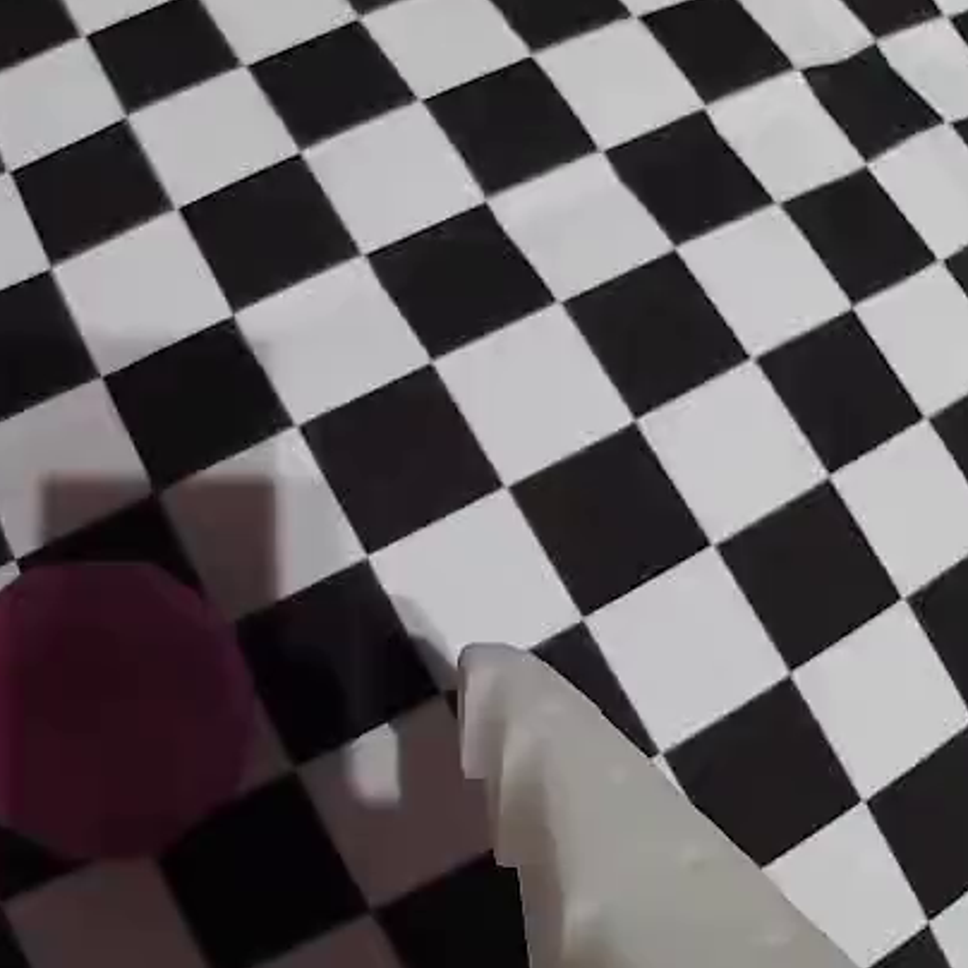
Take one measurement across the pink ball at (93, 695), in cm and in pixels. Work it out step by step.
Real size ≈ 3.4 cm
Opposite edges: (19, 572), (179, 837)
Size in pixels = √((179 − 19)² + (837 − 572)²) = 310 px
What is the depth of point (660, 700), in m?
0.16
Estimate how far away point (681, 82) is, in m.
0.20
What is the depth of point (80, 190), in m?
0.19
